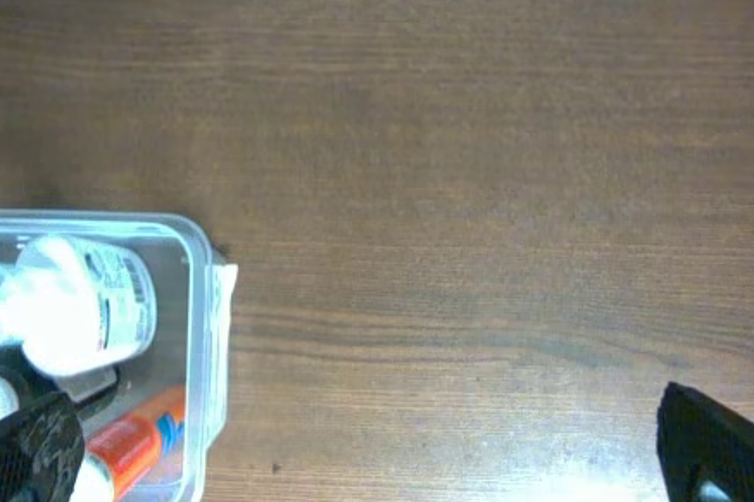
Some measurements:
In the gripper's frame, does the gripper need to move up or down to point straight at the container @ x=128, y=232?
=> down
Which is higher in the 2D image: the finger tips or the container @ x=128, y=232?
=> the container @ x=128, y=232
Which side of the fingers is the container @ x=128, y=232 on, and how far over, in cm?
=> 10.0 cm to the left
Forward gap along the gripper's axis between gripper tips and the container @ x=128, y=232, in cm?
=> 15.5 cm
